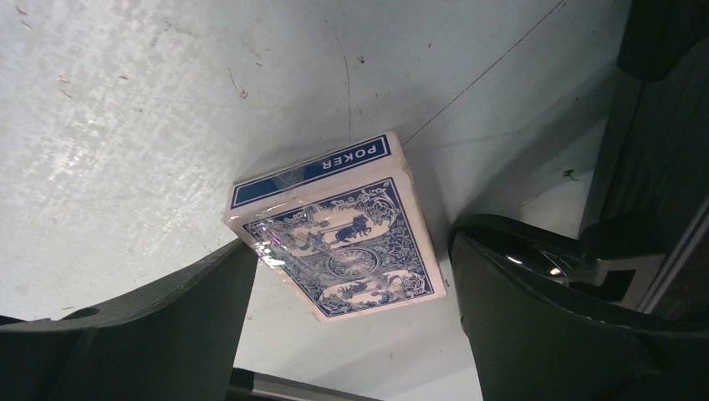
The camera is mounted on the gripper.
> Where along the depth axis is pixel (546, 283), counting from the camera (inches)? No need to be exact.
The range from the camera to pixel (546, 283) is 4 in.
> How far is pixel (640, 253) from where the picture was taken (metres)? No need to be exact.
The estimated depth of pixel (640, 253) from the camera is 0.11 m.
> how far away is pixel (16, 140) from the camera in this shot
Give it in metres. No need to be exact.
In camera coordinates, pixel (16, 140) has a depth of 0.12 m.
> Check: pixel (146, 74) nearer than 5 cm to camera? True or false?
False
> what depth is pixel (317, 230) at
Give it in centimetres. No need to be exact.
The distance from the camera to pixel (317, 230) is 13 cm.
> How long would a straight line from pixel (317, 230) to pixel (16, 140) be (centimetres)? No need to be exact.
The Euclidean distance from pixel (317, 230) to pixel (16, 140) measures 10 cm.
